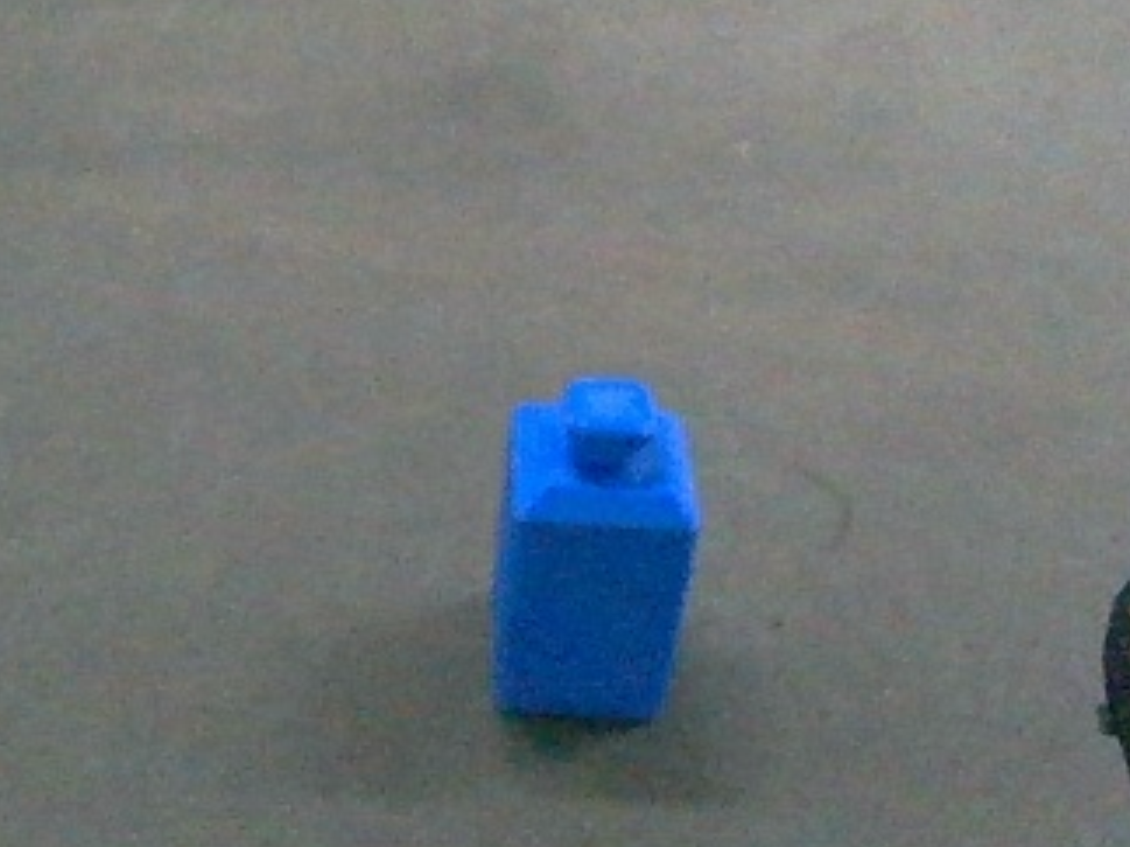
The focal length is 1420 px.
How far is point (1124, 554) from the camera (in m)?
0.44
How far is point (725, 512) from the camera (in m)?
0.45
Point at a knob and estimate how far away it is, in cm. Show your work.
Location: (610, 411)
Endpoints: (610, 379), (610, 477)
Apparent size = 477 - 379 = 98 px
True size ~ 2.4 cm
Distance from the camera = focal length * true size / apparent size = 1420 * 2.4 / 98 = 34.8 cm
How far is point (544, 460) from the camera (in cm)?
35.1
